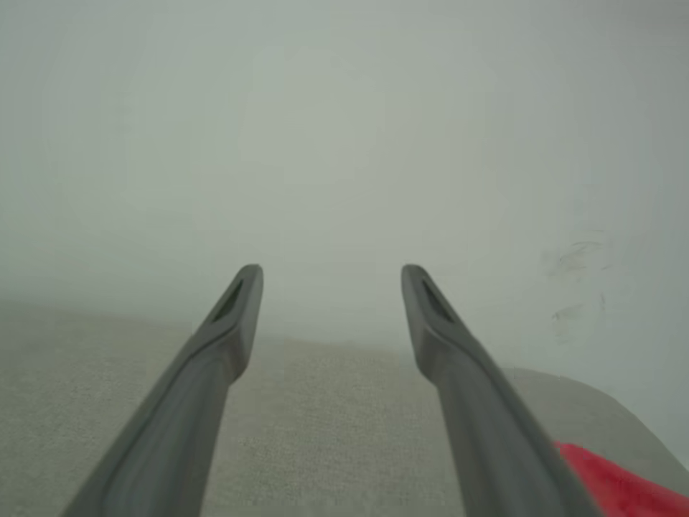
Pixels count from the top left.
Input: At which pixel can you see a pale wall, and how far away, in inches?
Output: (x=331, y=108), 20.4 inches
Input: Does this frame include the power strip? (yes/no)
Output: No
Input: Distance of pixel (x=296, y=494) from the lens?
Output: Roughly 10.1 inches
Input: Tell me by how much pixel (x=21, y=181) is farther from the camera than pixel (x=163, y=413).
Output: Roughly 20.7 inches
